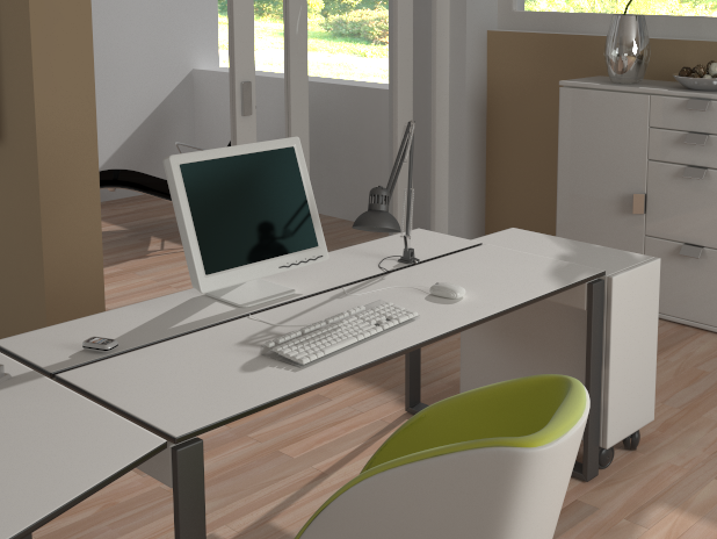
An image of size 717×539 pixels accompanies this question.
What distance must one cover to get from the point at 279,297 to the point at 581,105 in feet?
8.11

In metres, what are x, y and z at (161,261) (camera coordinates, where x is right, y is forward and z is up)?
(-1.11, 5.92, 0.05)

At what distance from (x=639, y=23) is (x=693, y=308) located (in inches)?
53.4

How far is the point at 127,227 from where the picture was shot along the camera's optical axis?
22.1 feet

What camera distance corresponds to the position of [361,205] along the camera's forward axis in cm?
536

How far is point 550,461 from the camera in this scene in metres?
1.86

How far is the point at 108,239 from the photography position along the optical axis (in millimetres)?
6415

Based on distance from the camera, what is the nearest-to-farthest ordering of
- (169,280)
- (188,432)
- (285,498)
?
(188,432)
(285,498)
(169,280)

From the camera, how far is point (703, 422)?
377 centimetres

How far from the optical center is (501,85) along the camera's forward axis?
5.67 m

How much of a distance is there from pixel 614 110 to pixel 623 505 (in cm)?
216

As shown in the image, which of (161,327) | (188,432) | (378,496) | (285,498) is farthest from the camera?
(285,498)

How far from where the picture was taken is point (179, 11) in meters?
7.55

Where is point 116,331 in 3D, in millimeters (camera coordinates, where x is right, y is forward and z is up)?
(-626, 2743, -156)

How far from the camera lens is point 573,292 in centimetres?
323

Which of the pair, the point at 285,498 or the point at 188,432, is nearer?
the point at 188,432

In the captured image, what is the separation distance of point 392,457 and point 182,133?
5.83 metres

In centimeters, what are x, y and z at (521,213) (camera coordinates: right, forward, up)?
(93, 577, 32)

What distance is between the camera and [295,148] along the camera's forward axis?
308 centimetres

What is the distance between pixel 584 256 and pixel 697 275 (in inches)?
56.9

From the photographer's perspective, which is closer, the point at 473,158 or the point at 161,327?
the point at 161,327

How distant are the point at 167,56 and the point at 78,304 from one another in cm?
381

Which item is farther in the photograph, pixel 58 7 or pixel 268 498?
pixel 58 7
